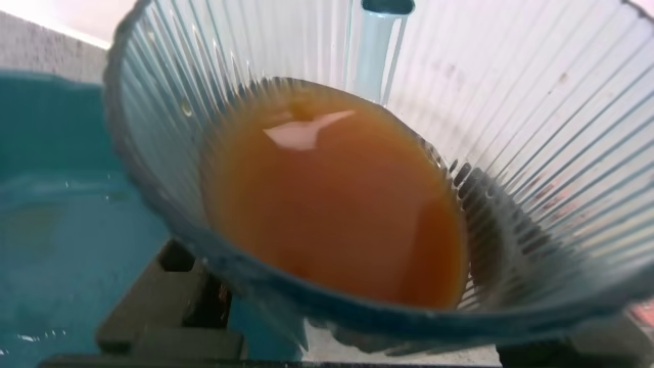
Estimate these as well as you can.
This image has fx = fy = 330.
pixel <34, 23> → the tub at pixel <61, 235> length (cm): 18
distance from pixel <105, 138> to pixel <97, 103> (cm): 3
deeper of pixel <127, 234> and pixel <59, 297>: pixel <127, 234>
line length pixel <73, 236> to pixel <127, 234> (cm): 3
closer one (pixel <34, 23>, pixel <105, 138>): pixel <105, 138>
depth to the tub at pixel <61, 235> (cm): 22
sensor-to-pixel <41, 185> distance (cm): 22
